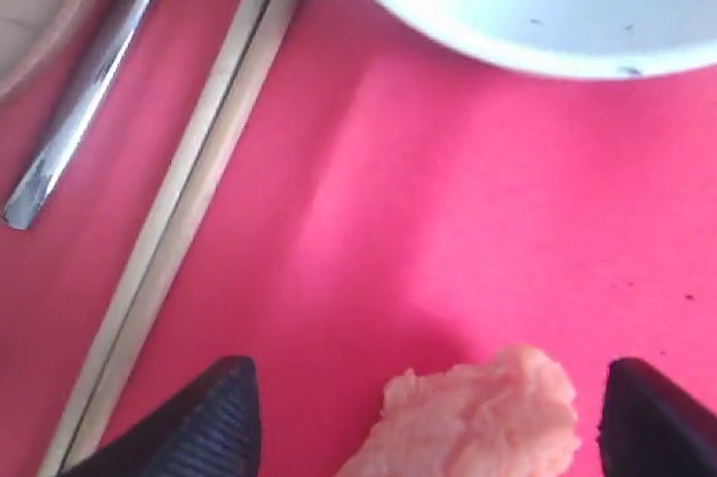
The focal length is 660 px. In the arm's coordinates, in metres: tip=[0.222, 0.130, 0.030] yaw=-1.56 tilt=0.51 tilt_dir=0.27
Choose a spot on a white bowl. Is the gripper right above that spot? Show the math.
White bowl: at (582, 0)
Spot straight below the gripper: (448, 393)
Error right in the image ≈ 0.031 m
Error up in the image ≈ 0.097 m
Image right, in the arm's axes = (cos(yaw), sin(yaw)) = (cos(-1.56), sin(-1.56)) = (0.011, -1.000)
Image up, in the arm's axes = (-sin(yaw), cos(yaw)) = (1.000, 0.011)
Move = error right · image right + error up · image up = 0.031 · (0.011, -1.000) + 0.097 · (1.000, 0.011) = (0.097, -0.030) m
Goal = tip + move = (0.222, 0.130) + (0.097, -0.030) = (0.319, 0.100) m
Distance to move = √(0.097² + (-0.030)²) = 0.102 m
Lined up (within 0.02 m)? 0.102 ≥ 0.02, so no
